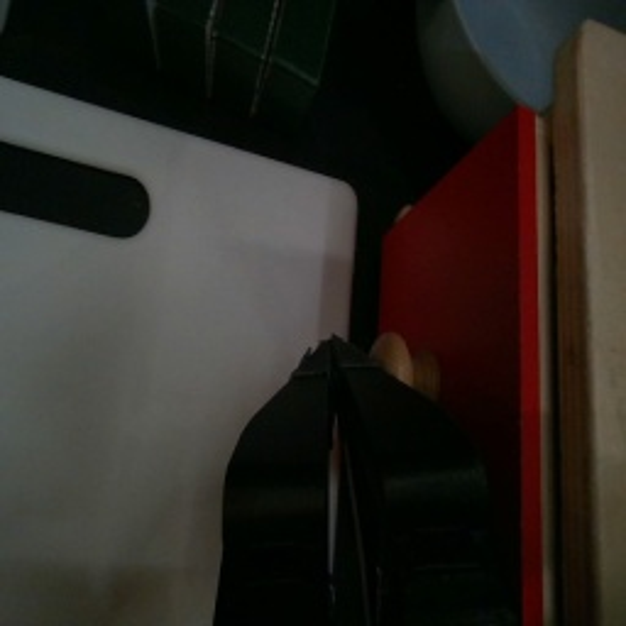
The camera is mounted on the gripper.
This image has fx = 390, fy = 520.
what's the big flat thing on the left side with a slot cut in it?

a white cutting board

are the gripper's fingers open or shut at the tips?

they're shut, with the tips touching.

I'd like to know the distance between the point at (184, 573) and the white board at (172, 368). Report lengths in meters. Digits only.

0.060

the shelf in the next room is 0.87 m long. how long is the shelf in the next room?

0.87 m

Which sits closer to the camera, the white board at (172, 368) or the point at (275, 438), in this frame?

point at (275, 438)

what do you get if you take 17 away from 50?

33

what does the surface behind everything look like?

it's a very dark, nearly black surface in dim light.

